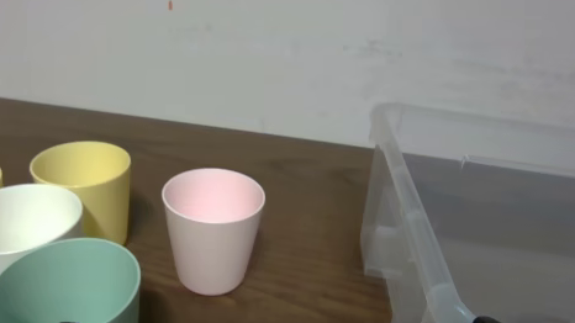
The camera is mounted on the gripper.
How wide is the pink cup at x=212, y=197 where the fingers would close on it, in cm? I'd estimate 6.6 cm.
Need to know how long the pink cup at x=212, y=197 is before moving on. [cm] Roughly 10.2 cm at its longest.
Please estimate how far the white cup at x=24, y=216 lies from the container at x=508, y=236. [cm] ~45.3 cm
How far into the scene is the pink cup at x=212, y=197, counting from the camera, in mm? 342 mm or so.
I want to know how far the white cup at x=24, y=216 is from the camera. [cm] Roughly 29.2 cm from the viewpoint.
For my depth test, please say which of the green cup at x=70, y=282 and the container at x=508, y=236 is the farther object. Looks like the container.
